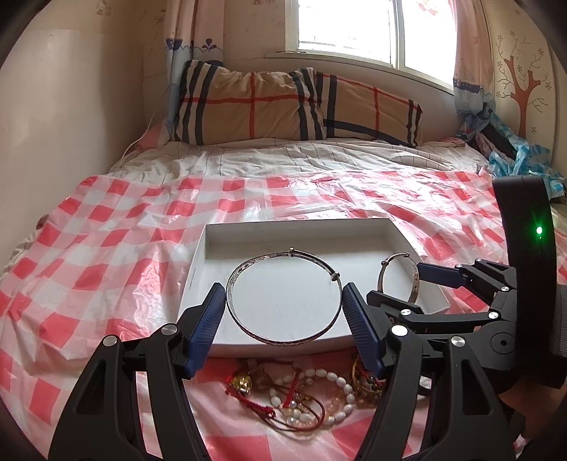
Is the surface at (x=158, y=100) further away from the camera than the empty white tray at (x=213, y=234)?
yes
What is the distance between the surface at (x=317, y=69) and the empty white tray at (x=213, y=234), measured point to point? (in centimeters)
98.7 cm
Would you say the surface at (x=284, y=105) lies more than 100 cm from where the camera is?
no
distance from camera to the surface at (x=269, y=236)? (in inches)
12.5 in
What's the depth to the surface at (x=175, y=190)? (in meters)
0.493 m
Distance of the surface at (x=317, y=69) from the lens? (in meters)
0.839 m
